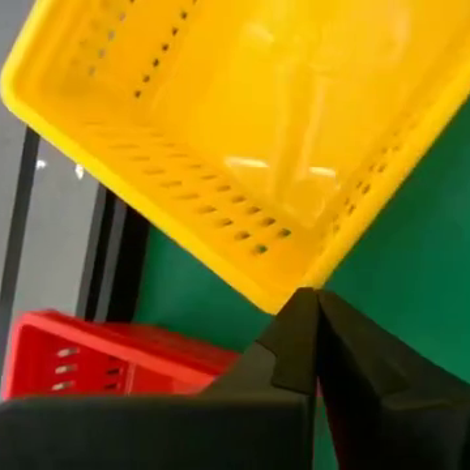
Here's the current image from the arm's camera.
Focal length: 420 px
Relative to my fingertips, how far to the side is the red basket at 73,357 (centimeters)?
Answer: 9.3 centimeters left
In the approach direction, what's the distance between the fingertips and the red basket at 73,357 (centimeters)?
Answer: 4.9 centimeters
